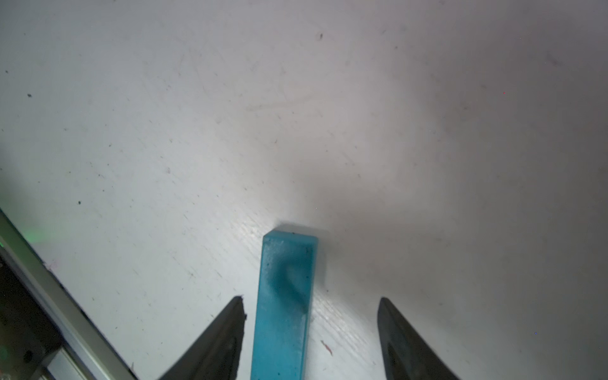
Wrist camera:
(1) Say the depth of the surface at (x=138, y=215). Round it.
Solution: About 14 cm
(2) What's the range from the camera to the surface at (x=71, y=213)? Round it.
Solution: About 15 cm
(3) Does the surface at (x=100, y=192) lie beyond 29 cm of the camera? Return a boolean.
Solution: False
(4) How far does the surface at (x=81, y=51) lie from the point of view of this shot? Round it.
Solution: About 14 cm
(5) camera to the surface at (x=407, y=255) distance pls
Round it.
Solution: About 12 cm
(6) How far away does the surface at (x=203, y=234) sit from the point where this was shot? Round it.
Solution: About 13 cm
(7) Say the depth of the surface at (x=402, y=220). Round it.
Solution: About 12 cm
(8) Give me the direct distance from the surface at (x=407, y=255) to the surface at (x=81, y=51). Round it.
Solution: About 24 cm
